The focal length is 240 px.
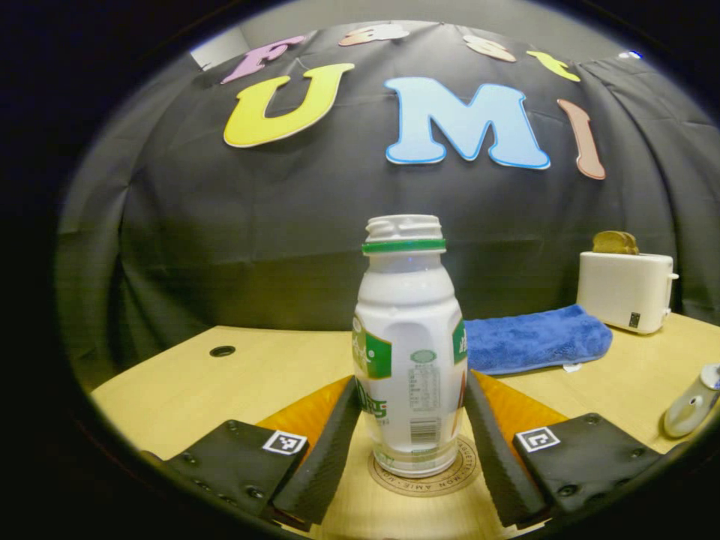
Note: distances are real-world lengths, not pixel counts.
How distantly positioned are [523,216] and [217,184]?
0.716m

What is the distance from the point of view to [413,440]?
9.4cm

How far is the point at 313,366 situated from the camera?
1.139ft

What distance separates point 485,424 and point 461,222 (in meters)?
0.411

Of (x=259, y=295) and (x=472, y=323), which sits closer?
(x=472, y=323)

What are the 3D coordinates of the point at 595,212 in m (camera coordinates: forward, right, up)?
(0.348, 0.552, 0.167)

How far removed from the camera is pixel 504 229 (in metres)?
0.400

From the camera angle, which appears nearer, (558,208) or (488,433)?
(488,433)

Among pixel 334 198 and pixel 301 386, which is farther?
pixel 334 198

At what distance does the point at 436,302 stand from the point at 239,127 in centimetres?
69.7

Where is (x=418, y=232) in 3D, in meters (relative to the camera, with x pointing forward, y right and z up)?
(0.094, 0.023, 0.018)

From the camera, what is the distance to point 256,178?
0.476 m

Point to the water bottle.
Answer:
[409, 352]

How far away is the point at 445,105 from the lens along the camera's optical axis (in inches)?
15.23

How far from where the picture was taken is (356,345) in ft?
0.339

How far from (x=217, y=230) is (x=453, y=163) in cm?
55.3

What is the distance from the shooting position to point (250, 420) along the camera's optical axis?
0.675 feet

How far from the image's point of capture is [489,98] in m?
0.364
